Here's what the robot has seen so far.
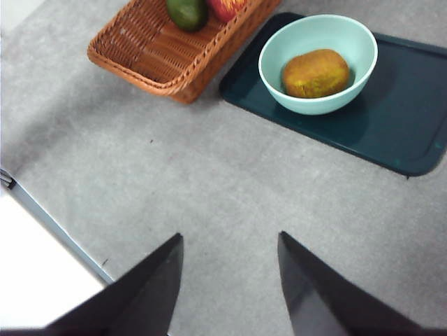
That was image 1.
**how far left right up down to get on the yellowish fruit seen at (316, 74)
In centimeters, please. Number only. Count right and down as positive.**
[9.2, -4.3]

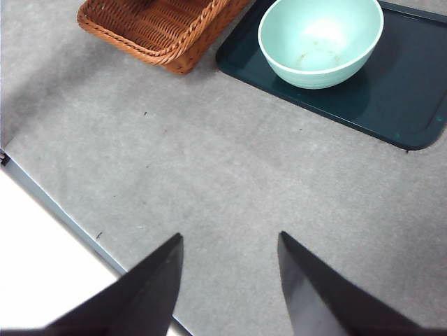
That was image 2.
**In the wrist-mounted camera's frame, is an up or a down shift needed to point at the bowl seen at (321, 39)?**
up

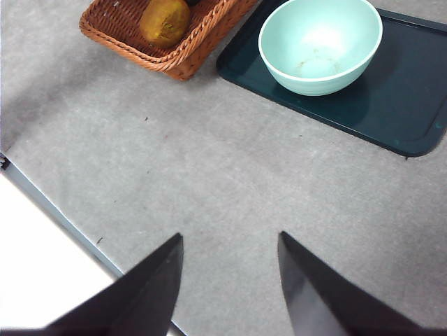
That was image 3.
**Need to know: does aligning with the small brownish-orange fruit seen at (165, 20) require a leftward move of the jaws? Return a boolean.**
True

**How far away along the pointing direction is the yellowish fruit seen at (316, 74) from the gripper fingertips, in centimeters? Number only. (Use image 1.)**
24.4

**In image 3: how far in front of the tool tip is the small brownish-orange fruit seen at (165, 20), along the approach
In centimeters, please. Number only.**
34.2

